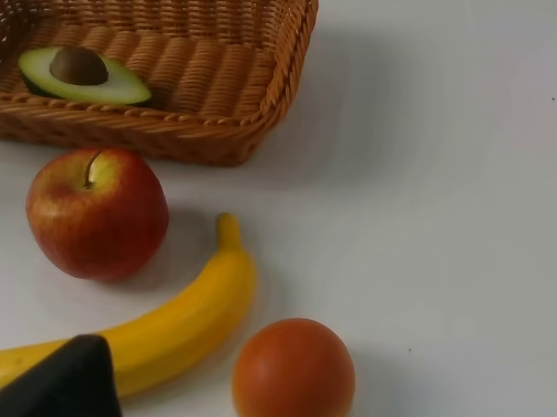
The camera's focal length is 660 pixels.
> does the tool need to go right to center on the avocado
no
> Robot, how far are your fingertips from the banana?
roughly 27.2 cm
